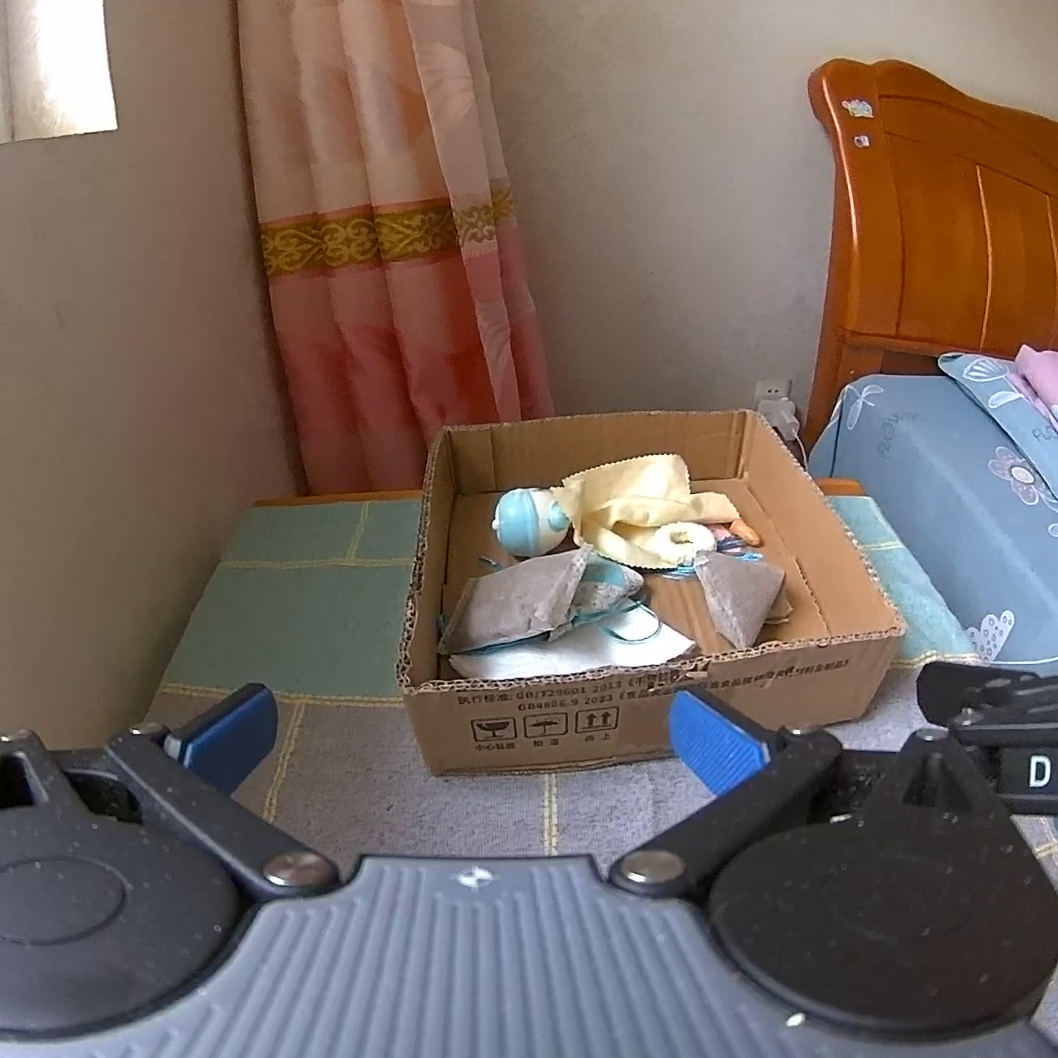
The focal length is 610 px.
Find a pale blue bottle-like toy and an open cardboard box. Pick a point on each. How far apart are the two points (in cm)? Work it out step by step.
Pale blue bottle-like toy: at (522, 522), depth ≈ 38.6 cm
Open cardboard box: at (644, 717), depth ≈ 27.2 cm
Offset across the image ≈ 10.9 cm
Depth offset = 38.6 - 27.2 = 11.4 cm
Distance = sqrt(offset across the image^2 + depth offset^2) = sqrt(10.9^2 + 11.4^2) = 15.8 cm
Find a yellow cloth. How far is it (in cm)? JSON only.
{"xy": [636, 501], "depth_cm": 40.9}
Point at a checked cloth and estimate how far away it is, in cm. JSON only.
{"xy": [286, 619], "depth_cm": 40.6}
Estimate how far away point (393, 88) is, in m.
0.524
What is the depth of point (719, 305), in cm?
104.7
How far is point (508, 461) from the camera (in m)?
0.465
